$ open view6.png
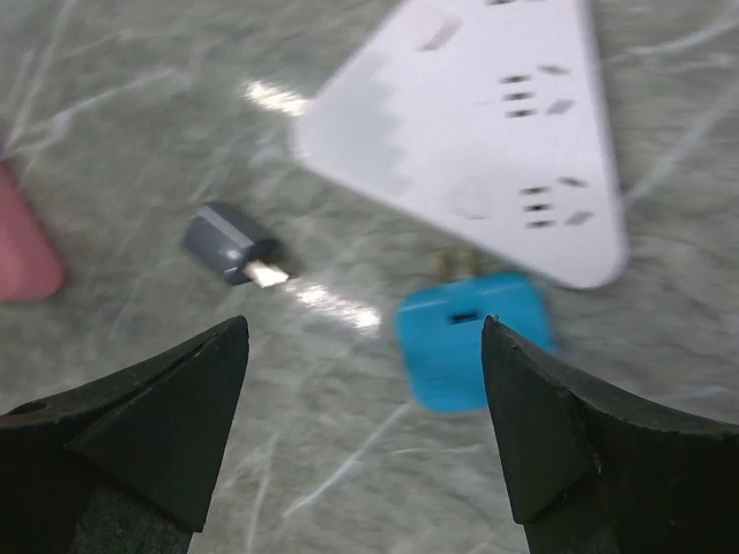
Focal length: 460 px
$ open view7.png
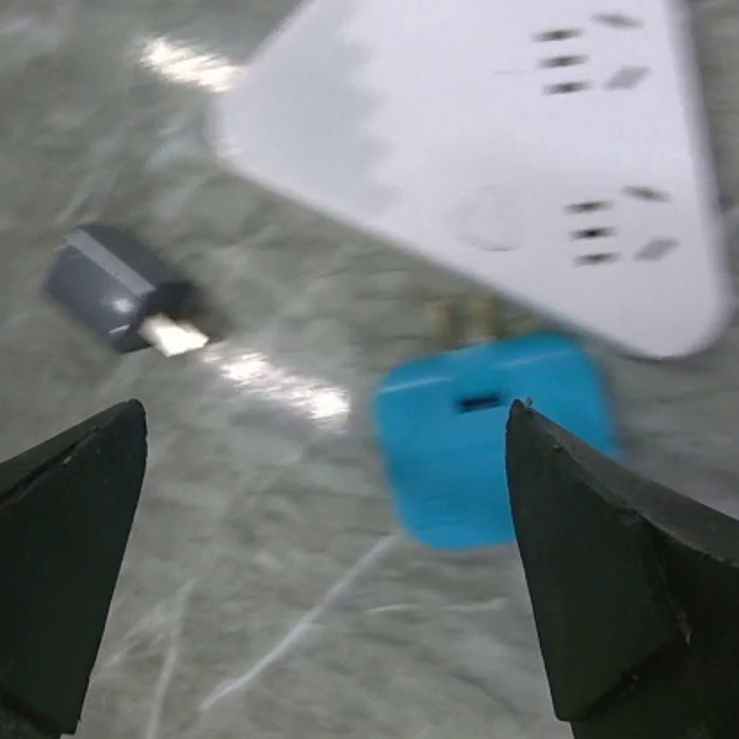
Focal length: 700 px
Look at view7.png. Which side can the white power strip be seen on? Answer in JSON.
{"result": "right"}

